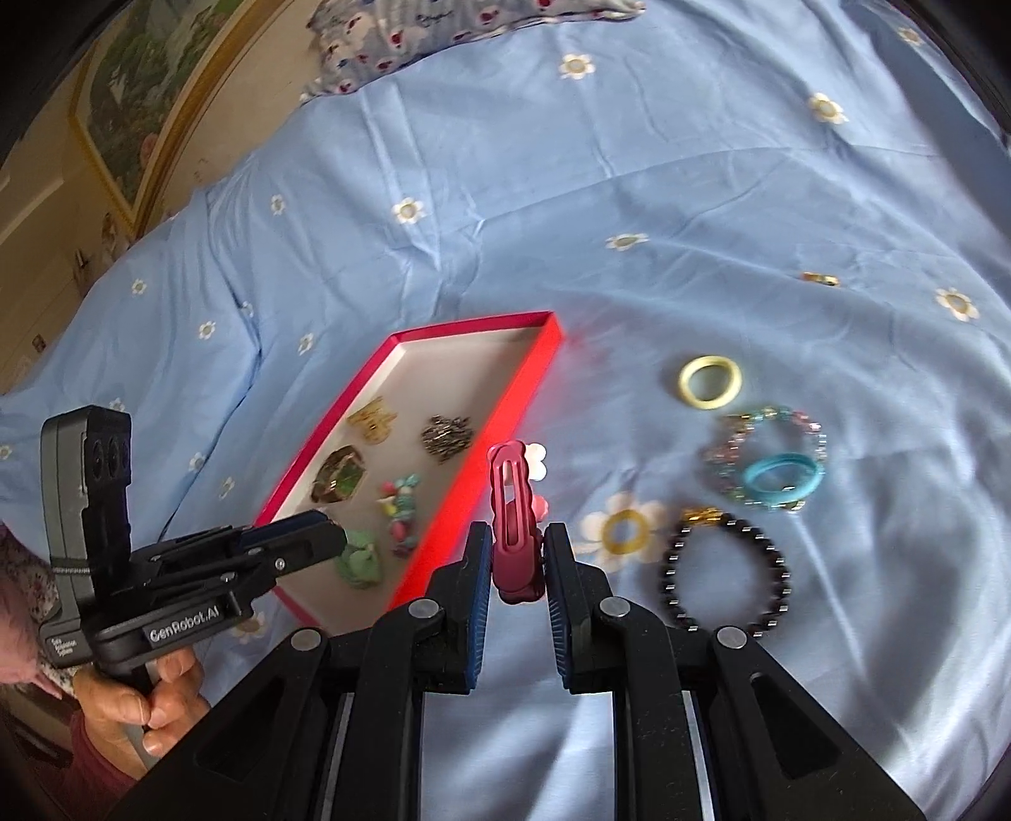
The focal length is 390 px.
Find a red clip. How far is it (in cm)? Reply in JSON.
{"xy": [517, 574], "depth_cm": 10.6}
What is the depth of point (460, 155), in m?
0.45
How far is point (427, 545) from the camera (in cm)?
20.3
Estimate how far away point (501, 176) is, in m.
0.44
